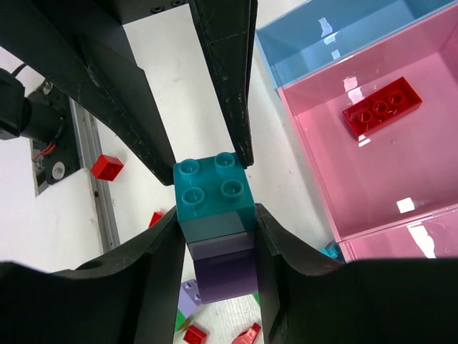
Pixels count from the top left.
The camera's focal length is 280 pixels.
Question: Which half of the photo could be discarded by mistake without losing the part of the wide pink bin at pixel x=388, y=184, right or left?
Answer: left

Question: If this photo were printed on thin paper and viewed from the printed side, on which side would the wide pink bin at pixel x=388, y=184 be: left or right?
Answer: right

